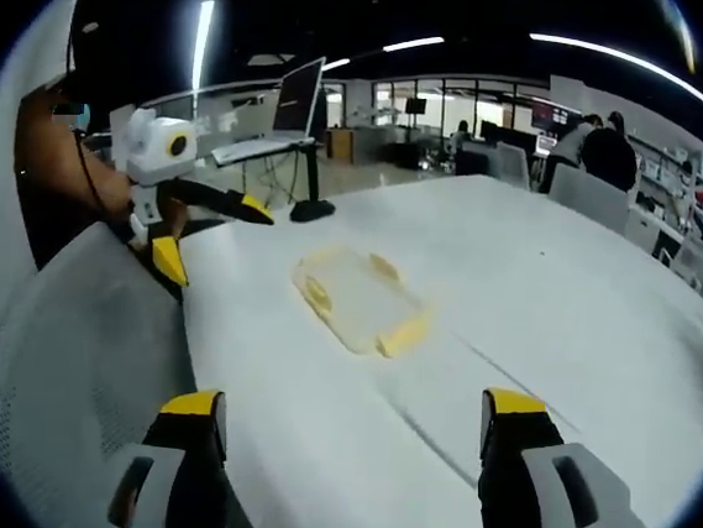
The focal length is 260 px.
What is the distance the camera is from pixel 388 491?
0.131 m

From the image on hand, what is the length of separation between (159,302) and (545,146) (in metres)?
3.473

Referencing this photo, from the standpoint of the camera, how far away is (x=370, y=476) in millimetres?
143

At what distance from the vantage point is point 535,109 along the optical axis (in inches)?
80.62

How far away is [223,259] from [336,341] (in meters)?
0.266

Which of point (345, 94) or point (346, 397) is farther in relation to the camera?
point (345, 94)

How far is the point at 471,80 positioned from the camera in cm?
397.1

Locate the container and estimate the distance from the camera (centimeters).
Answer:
(357, 297), 32.1 centimeters

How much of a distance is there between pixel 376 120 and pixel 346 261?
556.7 cm

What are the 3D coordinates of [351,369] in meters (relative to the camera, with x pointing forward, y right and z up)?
(0.231, 0.000, -0.098)

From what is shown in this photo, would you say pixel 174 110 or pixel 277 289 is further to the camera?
pixel 174 110

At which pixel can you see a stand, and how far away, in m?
(313,178), 0.890 m

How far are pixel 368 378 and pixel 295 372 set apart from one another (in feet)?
0.223

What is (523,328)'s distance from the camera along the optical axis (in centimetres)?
26.3

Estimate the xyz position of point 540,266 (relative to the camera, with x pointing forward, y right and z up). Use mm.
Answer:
(384, 341, -3)

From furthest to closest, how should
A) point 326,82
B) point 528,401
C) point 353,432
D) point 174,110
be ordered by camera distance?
point 326,82, point 174,110, point 353,432, point 528,401

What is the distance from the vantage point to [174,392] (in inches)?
7.61

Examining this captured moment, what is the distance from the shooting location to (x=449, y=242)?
0.448 meters

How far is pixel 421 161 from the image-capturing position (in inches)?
181.39
